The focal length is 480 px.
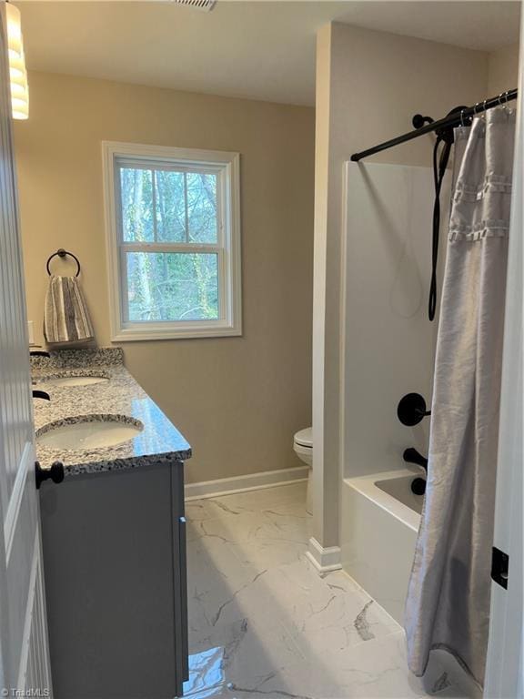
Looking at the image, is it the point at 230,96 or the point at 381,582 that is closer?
the point at 381,582

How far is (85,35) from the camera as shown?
2180 millimetres

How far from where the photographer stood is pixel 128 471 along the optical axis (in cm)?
140

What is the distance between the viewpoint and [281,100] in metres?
2.97

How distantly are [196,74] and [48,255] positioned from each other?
1.26m

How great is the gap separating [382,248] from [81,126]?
1.76 metres

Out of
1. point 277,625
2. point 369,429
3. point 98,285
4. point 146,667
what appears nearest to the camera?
point 146,667

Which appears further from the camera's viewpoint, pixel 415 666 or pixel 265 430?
pixel 265 430

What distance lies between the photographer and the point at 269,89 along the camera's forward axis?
281 cm

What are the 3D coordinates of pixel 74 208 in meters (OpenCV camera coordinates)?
(-1.04, -0.78, 2.67)

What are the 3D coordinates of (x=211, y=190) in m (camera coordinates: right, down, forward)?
(-0.32, -1.00, 3.04)

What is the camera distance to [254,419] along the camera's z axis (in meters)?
3.21

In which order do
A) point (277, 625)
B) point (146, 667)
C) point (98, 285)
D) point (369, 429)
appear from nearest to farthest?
point (146, 667) → point (277, 625) → point (369, 429) → point (98, 285)

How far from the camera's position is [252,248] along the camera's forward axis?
3.06 m

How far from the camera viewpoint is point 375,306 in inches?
89.5

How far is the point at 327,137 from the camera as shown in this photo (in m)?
2.14

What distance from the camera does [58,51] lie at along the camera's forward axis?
231cm

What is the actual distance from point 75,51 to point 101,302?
1.25 meters

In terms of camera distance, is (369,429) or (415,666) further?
(369,429)

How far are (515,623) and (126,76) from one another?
2.89 meters

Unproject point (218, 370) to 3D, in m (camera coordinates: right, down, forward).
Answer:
(-0.28, 0.14, 3.09)

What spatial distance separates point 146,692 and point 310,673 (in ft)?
1.89

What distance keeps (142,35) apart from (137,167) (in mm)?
760
